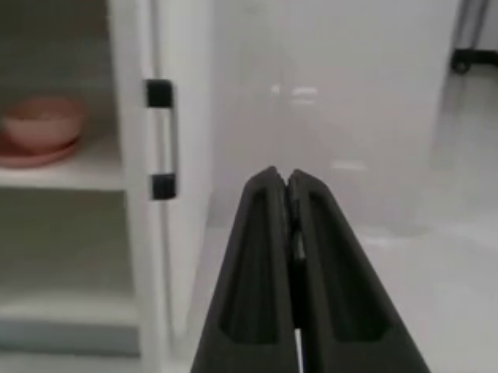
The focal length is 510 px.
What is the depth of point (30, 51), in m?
1.151
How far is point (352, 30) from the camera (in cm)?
124.4
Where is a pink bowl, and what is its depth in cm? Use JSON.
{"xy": [42, 121], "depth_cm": 82.3}
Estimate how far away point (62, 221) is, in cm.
115.7
